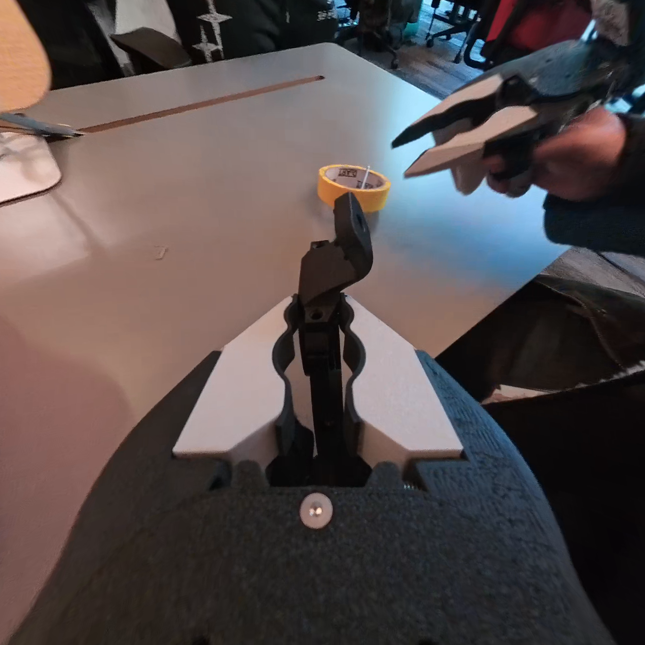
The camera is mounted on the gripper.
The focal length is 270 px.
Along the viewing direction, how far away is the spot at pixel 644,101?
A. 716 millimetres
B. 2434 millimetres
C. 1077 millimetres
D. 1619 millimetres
D
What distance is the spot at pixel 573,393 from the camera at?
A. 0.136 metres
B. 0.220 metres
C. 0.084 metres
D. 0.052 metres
B
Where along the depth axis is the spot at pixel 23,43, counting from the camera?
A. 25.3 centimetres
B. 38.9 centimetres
A
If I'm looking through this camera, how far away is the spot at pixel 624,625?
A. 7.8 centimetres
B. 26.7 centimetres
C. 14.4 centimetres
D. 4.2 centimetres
C
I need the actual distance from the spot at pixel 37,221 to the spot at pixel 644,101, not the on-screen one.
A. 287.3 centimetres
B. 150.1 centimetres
A
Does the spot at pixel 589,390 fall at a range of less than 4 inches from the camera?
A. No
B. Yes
A
